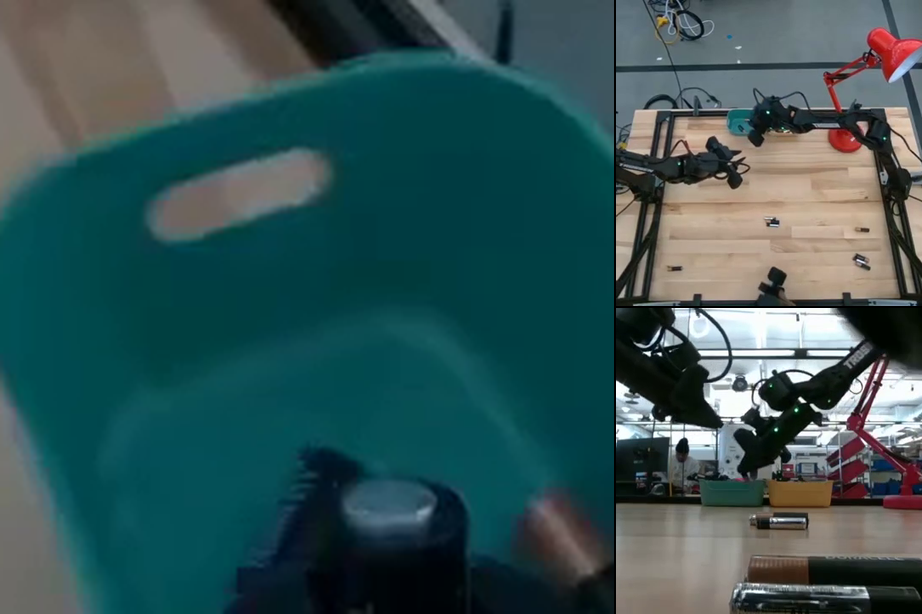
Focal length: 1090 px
Estimate depth: the surface at column 505, row 272. Answer in cm. Roughly is fine.
Answer:
20 centimetres.
How far away from the viewer does the surface at column 295, row 325 sit (cm)? Roughly is fine.
Answer:
22 centimetres.
Tell me the distance from the viewpoint to the surface at column 78, row 402. Answer in cm. Roughly is fine.
Answer:
19 centimetres.
Less than 10 centimetres from the camera: is that where the surface at column 258, row 61 is?
Answer:
No.
Depth estimate for the surface at column 241, row 38, please. Answer in cm. Roughly is fine.
Answer:
29 centimetres.
Is the surface at column 274, row 175 farther from the camera than the surface at column 605, row 51, or is it the other way around?
Answer:
The surface at column 605, row 51.
